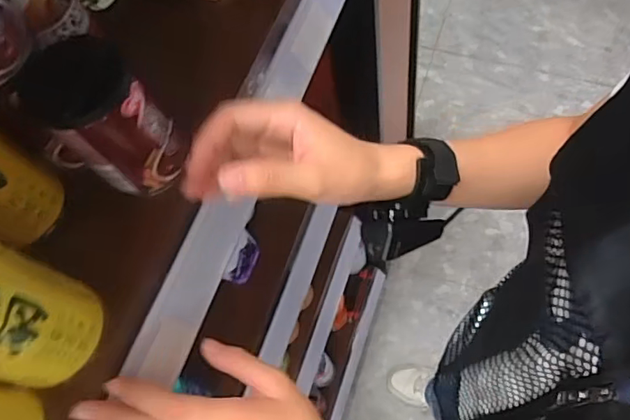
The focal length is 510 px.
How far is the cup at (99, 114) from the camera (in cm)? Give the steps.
Endpoints: (44, 47), (159, 192)
Real size ≈ 12.7 cm
Apparent size = √((159 - 44)² + (192 - 47)²) = 185 px
Depth = focal length × real size / apparent size = 510 × 12.7 / 185 = 35.0 cm
